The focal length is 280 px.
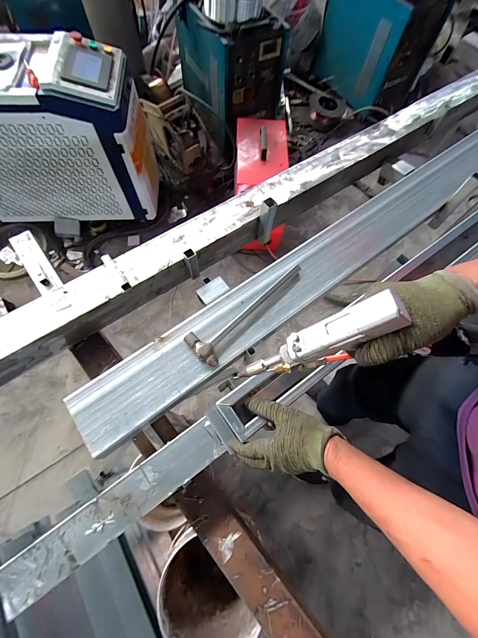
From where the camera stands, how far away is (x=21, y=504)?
1.104m

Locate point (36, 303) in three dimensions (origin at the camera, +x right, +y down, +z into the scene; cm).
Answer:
(-48.3, -3.8, 67.3)

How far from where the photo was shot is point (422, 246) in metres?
1.681

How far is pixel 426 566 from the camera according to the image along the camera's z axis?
0.925ft

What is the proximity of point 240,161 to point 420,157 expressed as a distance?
1274 millimetres

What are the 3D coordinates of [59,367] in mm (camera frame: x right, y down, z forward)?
(-834, 226, 1313)

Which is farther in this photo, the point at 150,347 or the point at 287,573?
the point at 287,573

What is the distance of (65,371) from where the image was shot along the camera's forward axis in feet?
4.281

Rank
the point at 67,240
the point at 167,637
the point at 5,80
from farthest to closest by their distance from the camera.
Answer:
the point at 67,240 → the point at 5,80 → the point at 167,637

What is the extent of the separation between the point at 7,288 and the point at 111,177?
0.800m

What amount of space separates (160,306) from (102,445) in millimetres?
939

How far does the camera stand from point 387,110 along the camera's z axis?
6.487ft

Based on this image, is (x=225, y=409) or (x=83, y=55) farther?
(x=83, y=55)

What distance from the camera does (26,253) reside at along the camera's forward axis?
31.43 inches

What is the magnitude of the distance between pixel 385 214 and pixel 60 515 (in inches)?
61.12

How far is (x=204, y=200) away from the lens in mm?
1779

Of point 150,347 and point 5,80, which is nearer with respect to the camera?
point 150,347

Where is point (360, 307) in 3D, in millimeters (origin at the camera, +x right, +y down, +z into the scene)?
(132, -12, 307)

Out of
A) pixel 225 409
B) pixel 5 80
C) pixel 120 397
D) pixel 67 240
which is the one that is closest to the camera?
pixel 225 409

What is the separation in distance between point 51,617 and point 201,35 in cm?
238.6

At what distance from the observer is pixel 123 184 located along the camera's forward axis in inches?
52.45

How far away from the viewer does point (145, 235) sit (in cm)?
161.4

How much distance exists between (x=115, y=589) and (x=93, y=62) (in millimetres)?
1924
